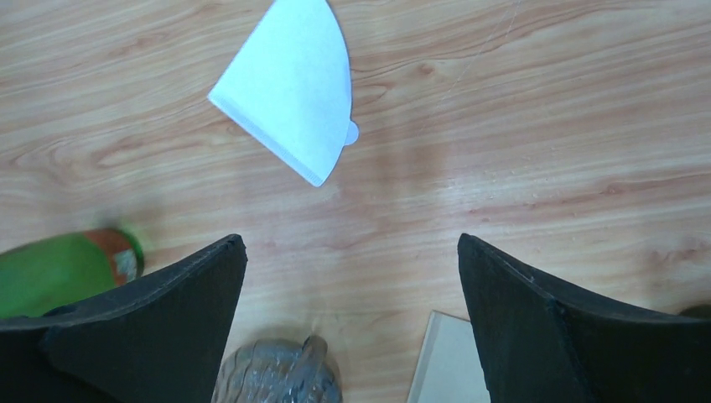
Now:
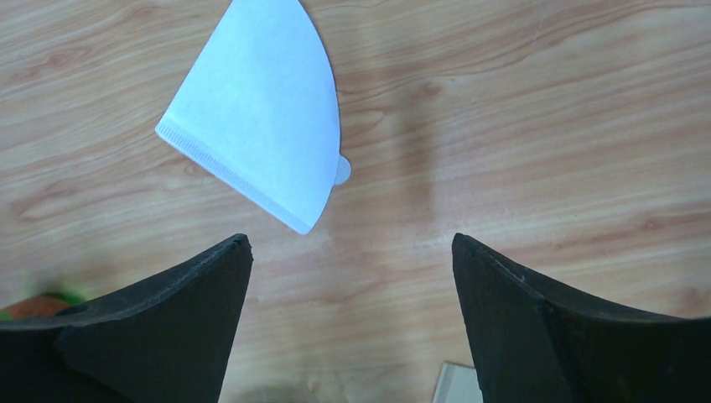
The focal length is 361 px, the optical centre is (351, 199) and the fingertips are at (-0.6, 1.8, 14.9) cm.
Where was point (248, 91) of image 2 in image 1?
[282, 68]
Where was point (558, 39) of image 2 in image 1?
[527, 32]
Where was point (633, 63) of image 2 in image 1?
[588, 52]
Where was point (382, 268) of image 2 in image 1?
[381, 219]
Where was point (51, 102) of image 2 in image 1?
[133, 73]
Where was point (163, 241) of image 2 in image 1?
[204, 188]
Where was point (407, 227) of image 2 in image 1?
[403, 183]
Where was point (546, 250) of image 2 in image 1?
[521, 209]
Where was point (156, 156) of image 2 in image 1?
[206, 117]
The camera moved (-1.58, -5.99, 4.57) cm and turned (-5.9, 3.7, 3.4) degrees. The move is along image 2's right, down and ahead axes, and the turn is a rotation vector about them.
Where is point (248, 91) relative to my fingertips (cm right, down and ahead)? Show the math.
In image 1: (282, 68)
Lens distortion: small
Corrected for the turn = (282, 68) rotated by (5.9, -3.7, -3.4) degrees = (245, 27)
Parallax in y = 27 - 91 = -64 px
Pixels from centre = 27 - 199 = -172 px
Depth = (focal length * move down - pixels from centre * move ahead) / parallax = (361 * (-5.99) - (-172) * 4.57) / (-64) = (-2162.39 - (-786.04)) / (-64) = -1376.35 / (-64) = 21.5 cm
Right of the camera = (x - centre x) * depth / focal length = (248 - 351) * 21.5 / 361 = -6.1 cm
Down from the camera = (y - centre y) * depth / focal length = (91 - 199) * 21.5 / 361 = -6.4 cm
Offset = (right, down, depth) - fingertips = (-6.1, -6.4, 21.5) - (-0.6, 1.8, 14.9) = (-5.5, -8.2, 6.6) cm
Would the fingertips close on that exact spot? no
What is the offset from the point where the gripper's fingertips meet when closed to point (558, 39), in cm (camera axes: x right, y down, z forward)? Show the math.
In image 1: (527, 32)
Lens distortion: small
Corrected for the turn = (527, 32) rotated by (5.9, -3.7, -3.4) degrees = (496, -20)
Parallax in x = 496 - 558 = -62 px
Pixels from centre = 496 - 351 = 145 px
Depth = (focal length * move right - pixels from centre * move ahead) / parallax = (361 * (-1.58) - 145 * 4.57) / (-62) = (-570.38 - 662.65) / (-62) = -1233.03 / (-62) = 19.9 cm
Right of the camera: about 11.6 cm
Down from the camera: about -8.9 cm
Offset = (right, down, depth) - fingertips = (11.6, -8.9, 19.9) - (-0.6, 1.8, 14.9) = (12.2, -10.7, 5.0) cm
Would the fingertips close on that exact spot? no
